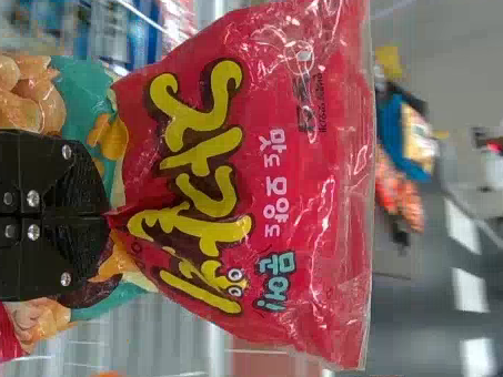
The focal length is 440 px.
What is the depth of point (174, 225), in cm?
16.7
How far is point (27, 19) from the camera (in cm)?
45.4
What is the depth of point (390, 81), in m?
1.638
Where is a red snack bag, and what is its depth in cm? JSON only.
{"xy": [249, 159], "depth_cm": 16.6}
